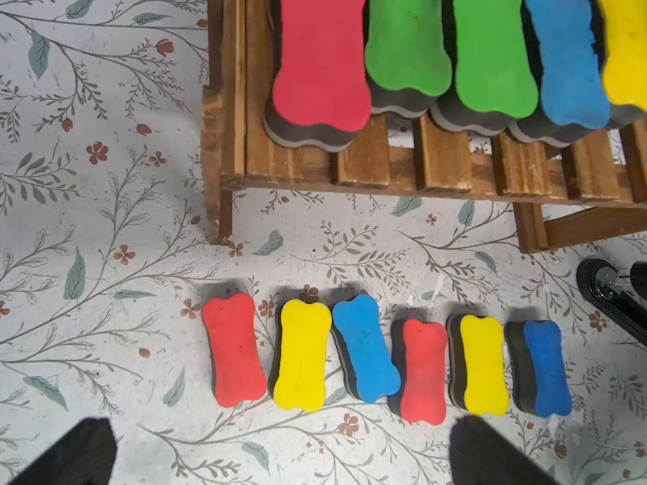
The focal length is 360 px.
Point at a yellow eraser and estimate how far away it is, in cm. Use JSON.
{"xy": [306, 320], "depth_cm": 26.5}
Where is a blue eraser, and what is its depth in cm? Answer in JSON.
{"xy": [356, 315], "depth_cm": 27.3}
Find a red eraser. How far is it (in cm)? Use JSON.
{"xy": [228, 315], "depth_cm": 25.4}
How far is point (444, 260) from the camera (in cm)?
31.8
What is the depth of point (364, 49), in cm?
14.1
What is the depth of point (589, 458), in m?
0.305
